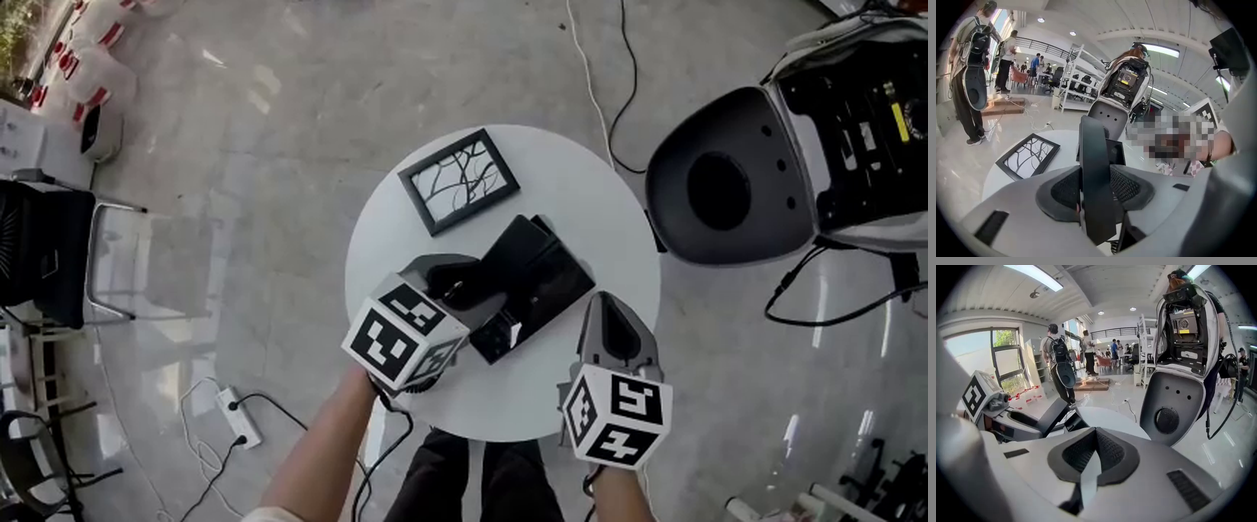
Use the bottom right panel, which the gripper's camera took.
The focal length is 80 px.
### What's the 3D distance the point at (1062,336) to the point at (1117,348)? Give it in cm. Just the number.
291.2

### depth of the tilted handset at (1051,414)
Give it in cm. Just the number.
15.2

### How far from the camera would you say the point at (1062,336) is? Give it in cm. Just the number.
313.7

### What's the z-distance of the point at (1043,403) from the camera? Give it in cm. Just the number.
184.4

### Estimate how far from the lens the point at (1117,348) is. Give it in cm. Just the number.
362.6

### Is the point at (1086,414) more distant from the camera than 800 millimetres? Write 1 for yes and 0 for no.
0

